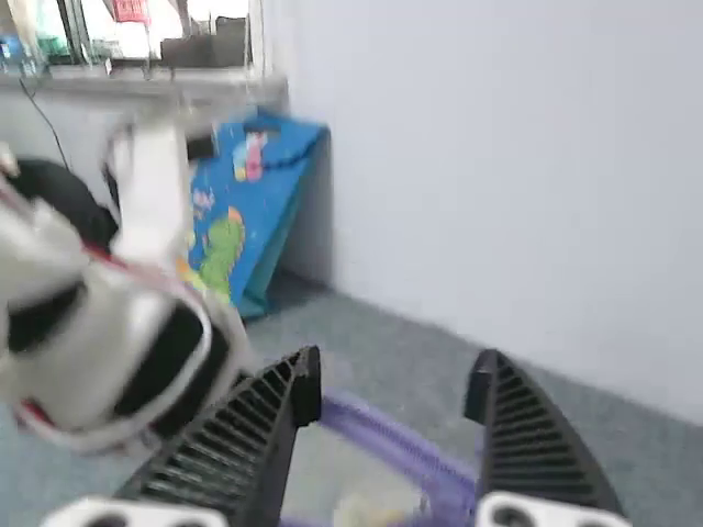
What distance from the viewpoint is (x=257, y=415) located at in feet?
0.33

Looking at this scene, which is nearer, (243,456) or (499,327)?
(243,456)

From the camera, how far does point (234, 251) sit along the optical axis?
59.8cm

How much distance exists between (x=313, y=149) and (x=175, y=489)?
21.74 inches

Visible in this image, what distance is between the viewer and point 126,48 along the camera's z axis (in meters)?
0.92

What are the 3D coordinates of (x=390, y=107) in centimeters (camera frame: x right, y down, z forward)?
(3.1, -17.2, 54.1)

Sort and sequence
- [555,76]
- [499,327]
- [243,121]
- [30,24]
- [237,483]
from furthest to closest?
[30,24] > [243,121] > [499,327] > [555,76] > [237,483]

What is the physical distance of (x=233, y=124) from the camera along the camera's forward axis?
2.195 ft

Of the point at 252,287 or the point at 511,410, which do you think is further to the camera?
the point at 252,287

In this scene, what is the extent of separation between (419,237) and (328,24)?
261 millimetres

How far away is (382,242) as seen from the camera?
0.61 m

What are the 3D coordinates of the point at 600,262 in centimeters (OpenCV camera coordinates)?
(21.3, -0.1, 44.5)

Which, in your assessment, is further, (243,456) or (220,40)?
(220,40)

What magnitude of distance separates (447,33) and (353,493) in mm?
415

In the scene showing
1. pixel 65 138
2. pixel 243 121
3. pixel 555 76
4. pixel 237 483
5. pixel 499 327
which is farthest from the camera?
pixel 65 138

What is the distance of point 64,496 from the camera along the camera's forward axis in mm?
365

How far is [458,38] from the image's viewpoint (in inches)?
18.52

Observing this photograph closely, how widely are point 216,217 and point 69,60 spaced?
2.894 feet

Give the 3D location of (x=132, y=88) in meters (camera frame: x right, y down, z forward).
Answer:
(-0.379, -0.291, 0.823)

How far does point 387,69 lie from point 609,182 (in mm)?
254

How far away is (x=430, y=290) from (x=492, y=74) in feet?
0.80

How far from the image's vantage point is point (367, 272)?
640 mm

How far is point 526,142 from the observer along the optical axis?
1.498 ft
